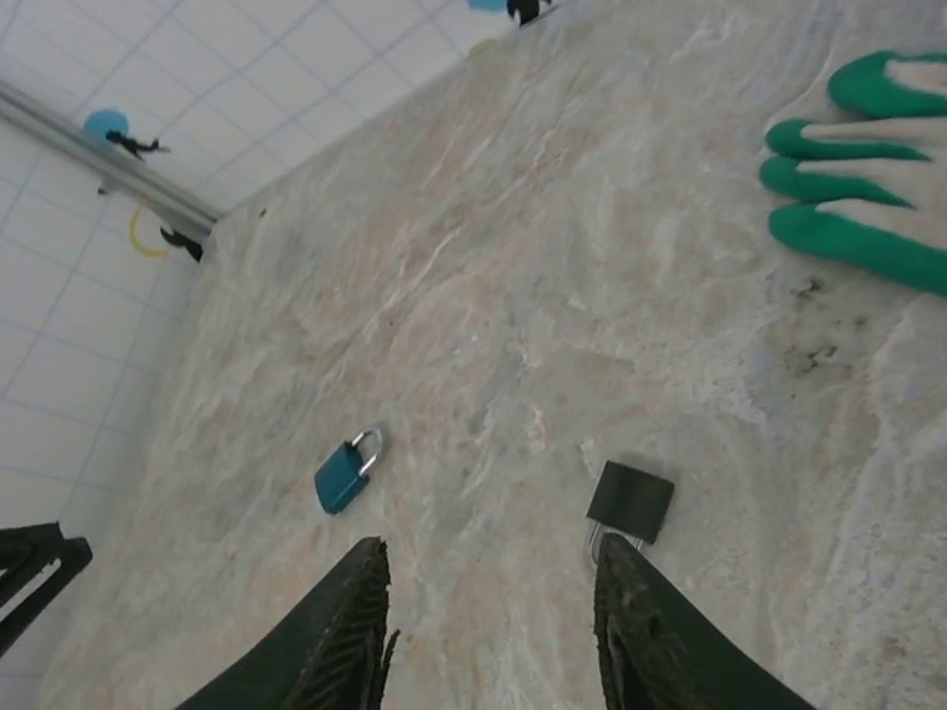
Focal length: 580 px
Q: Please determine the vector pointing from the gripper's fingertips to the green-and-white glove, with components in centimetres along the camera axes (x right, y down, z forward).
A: (15.4, -10.1, 14.0)
